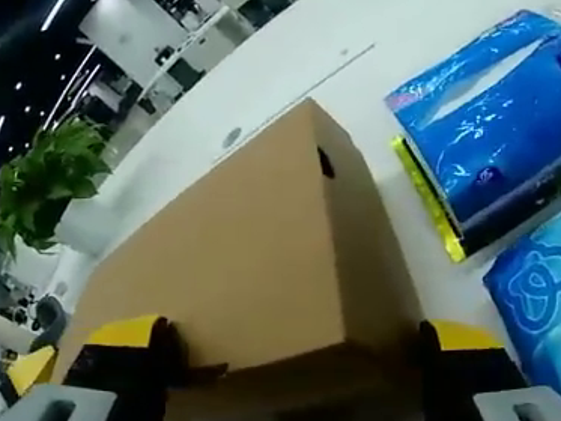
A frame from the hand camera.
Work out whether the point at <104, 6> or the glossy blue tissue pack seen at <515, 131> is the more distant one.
point at <104, 6>
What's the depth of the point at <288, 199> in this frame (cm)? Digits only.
12.5
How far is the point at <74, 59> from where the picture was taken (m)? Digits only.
4.568
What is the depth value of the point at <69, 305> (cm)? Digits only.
64.8
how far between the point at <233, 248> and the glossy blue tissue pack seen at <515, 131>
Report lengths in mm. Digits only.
141
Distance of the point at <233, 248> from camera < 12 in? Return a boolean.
true
